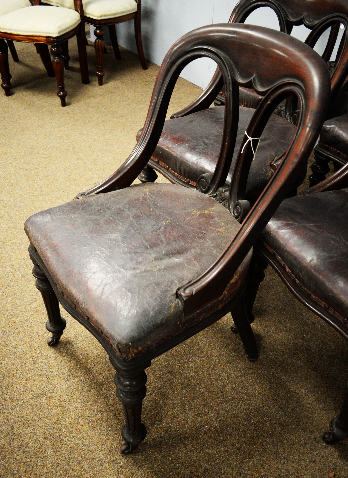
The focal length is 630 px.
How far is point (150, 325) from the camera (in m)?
1.216
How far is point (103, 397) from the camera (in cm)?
157.4
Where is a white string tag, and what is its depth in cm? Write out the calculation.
Location: (251, 141)
Opposite edges: (245, 131), (253, 160)
Span in the image = √((253 - 245)² + (160 - 131)²) = 30 px
Real span ≈ 6.5 cm
Depth = focal length × real span / span in the image = 630 × 6.5 / 30 = 136.5 cm
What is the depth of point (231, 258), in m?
1.227
